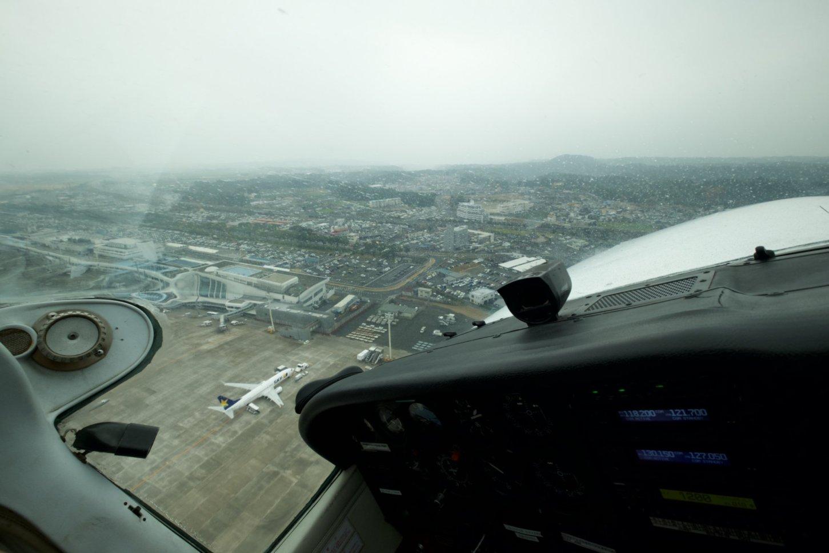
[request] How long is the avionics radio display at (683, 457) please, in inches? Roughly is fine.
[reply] 4 inches
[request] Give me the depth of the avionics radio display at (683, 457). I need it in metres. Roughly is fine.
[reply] 0.48 metres
